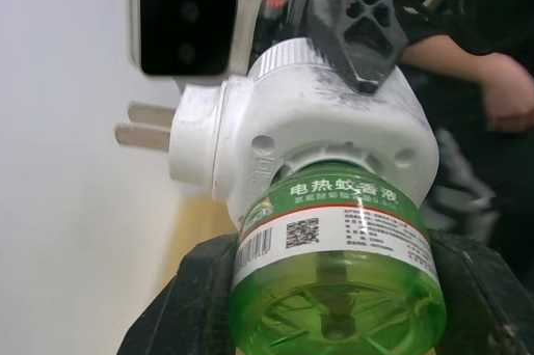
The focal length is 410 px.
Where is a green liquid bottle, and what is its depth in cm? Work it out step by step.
Pixel: (338, 297)
Endpoints: (235, 270), (434, 270)
Apparent size = 434 - 235 = 199 px
True size ≈ 3.7 cm
Distance from the camera = focal length · true size / apparent size = 410 · 3.7 / 199 = 7.6 cm
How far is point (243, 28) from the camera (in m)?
0.167
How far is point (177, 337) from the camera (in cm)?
6.1
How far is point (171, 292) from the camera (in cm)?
7.0
